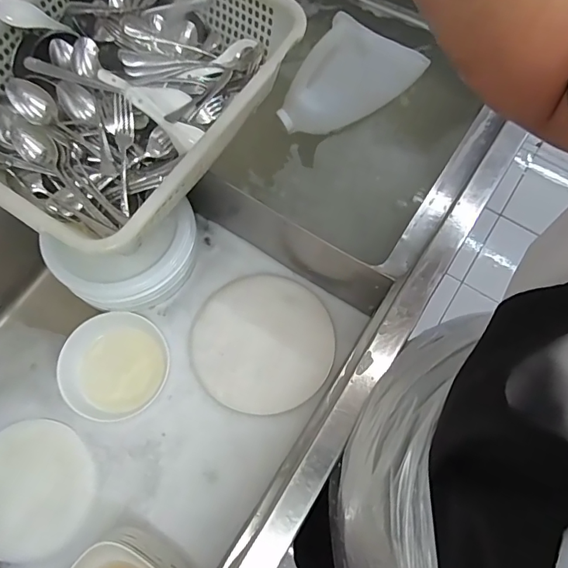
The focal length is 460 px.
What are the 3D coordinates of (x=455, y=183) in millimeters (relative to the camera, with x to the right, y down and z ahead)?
(239, -140, 656)

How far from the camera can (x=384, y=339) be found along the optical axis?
54.6 centimetres

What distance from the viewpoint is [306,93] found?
0.833 meters

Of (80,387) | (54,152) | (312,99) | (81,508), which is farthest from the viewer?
(312,99)

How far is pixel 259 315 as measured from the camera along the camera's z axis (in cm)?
73.7

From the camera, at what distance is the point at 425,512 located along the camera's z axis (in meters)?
0.269

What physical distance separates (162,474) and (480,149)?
658 millimetres

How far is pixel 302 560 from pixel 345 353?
0.405 meters

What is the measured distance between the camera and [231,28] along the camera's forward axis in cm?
69.8

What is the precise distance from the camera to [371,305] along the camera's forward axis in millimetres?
730

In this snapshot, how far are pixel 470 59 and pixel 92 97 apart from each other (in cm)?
48.4

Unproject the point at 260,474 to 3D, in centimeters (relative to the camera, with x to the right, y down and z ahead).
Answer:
(-3.6, 28.5, 68.2)

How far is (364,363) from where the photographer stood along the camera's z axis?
0.544 m

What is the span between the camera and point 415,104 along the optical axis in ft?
3.075

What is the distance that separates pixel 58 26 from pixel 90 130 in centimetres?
14.9

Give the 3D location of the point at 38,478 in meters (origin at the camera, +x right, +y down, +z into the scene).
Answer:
(-0.364, 0.288, 0.668)

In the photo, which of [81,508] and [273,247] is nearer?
[81,508]

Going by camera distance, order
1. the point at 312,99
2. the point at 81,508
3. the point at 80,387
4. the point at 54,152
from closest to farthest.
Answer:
the point at 54,152 → the point at 81,508 → the point at 80,387 → the point at 312,99

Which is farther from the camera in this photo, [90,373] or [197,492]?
[90,373]

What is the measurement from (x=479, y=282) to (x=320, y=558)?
57.4 cm

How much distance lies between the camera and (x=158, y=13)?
65.7cm

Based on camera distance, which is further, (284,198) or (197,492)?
(284,198)

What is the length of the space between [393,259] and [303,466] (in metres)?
0.291
